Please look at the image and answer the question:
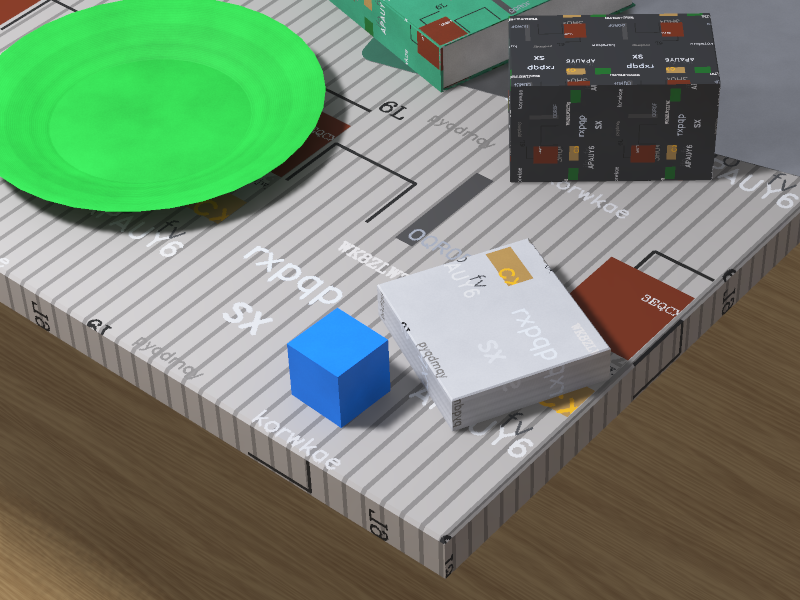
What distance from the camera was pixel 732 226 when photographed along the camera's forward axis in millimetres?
1189

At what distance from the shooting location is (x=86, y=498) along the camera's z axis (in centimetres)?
197.1

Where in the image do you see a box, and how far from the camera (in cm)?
[612,97], 118.0 cm

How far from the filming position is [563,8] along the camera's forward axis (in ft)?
4.313

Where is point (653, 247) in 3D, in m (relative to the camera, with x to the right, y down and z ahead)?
(0.141, -0.029, 1.178)

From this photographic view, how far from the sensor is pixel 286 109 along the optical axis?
126.1cm

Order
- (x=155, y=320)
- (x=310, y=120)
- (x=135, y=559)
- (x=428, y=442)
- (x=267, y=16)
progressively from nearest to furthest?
1. (x=428, y=442)
2. (x=155, y=320)
3. (x=310, y=120)
4. (x=267, y=16)
5. (x=135, y=559)

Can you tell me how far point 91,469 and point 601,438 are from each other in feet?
1.587

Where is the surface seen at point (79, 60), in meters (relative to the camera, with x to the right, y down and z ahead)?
(-0.199, -0.148, 1.311)

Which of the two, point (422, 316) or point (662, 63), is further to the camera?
point (662, 63)

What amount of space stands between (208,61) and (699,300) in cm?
35.9

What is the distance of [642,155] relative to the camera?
1.207m

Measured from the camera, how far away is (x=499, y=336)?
109.5 centimetres

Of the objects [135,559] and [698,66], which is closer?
[698,66]

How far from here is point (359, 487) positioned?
3.449 feet

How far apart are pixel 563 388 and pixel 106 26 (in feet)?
1.374

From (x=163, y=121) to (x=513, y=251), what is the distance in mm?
253

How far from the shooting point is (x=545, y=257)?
1.174m
